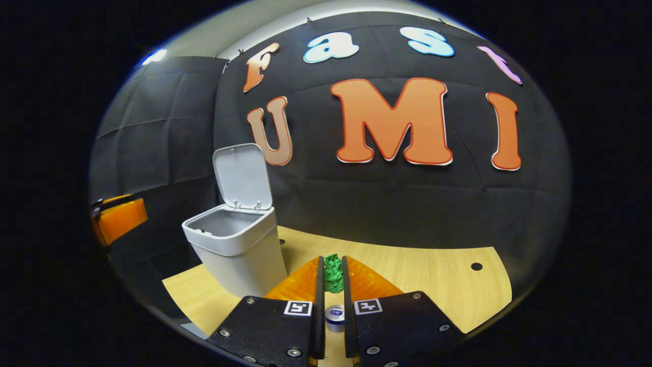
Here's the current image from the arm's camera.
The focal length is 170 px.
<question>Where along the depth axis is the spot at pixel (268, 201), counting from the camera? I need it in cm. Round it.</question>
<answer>43</answer>
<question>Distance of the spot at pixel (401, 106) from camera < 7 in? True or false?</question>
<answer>false</answer>
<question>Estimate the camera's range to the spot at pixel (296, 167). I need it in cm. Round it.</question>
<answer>63</answer>
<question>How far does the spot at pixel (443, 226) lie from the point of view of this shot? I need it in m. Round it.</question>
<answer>0.46</answer>
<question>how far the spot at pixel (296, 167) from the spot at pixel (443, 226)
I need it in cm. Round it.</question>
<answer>61</answer>
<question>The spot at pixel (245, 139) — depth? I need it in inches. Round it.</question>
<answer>28</answer>
